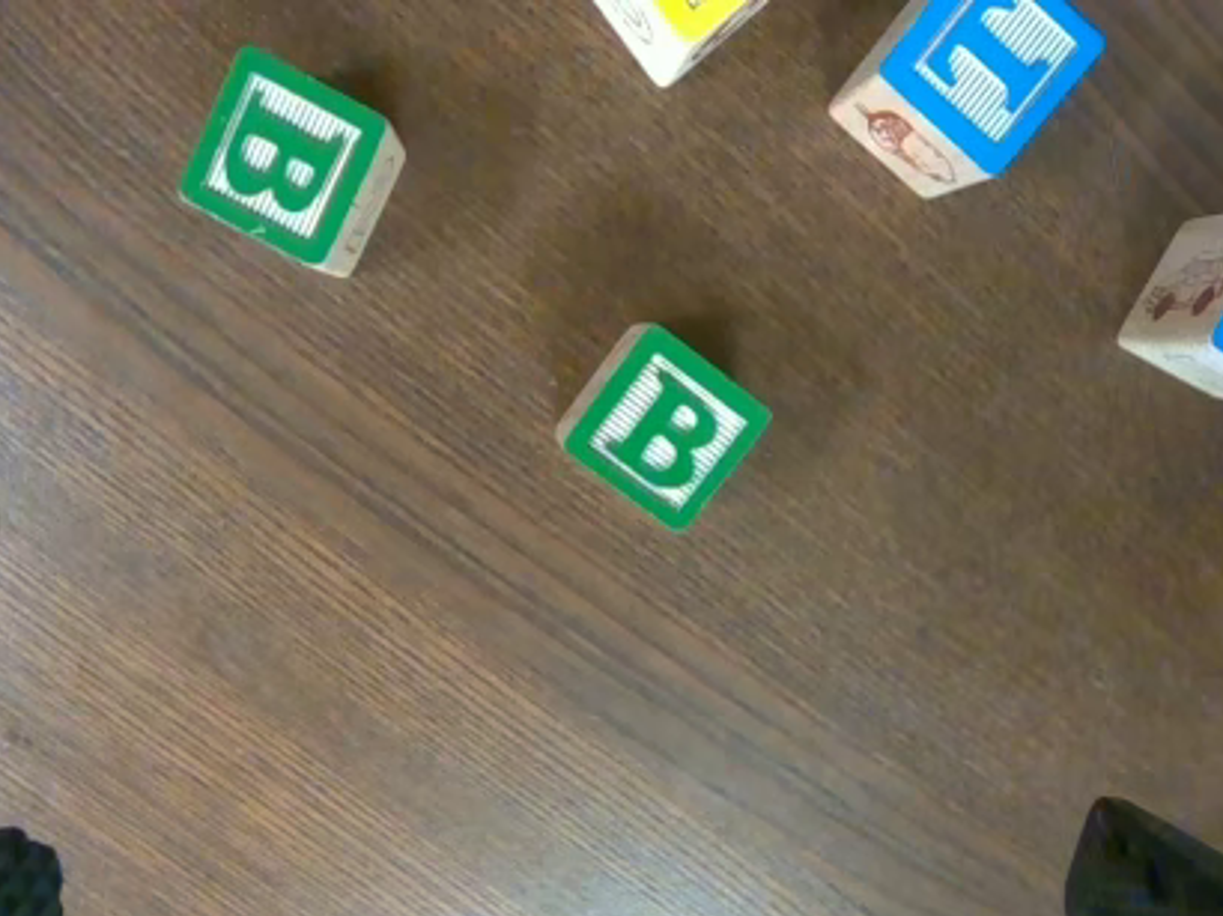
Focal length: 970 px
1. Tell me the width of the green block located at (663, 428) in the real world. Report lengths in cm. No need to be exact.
3 centimetres.
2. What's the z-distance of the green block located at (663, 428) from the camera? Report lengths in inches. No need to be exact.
7 inches.
